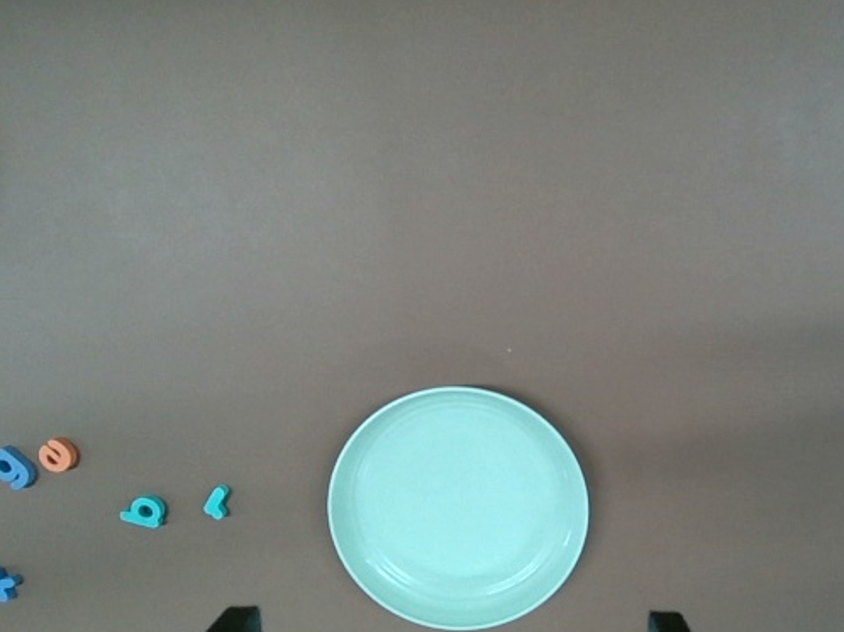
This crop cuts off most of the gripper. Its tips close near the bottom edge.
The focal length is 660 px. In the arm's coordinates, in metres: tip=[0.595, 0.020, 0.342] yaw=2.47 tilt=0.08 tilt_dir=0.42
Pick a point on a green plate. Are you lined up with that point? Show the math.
Green plate: pixel (460, 507)
Where the gripper would land: (502, 381)
Offset right in the picture ≈ -0.035 m
Offset up in the picture ≈ -0.101 m
Picture right, in the arm's axes = (cos(yaw), sin(yaw)) = (cos(2.47), sin(2.47)) = (-0.783, 0.622)
Picture up, in the arm's axes = (-sin(yaw), cos(yaw)) = (-0.622, -0.783)
Move = offset right * picture right + offset up * picture up = -0.035 * (-0.783, 0.622) + (-0.101) * (-0.622, -0.783) = (0.090, 0.057) m
Target = tip + move = (0.595, 0.020) + (0.090, 0.057) = (0.685, 0.077) m
Length of the move = sqrt(0.090^2 + 0.057^2) = 0.107 m
Lined up (within 0.02 m)? 0.107 >= 0.02, so no
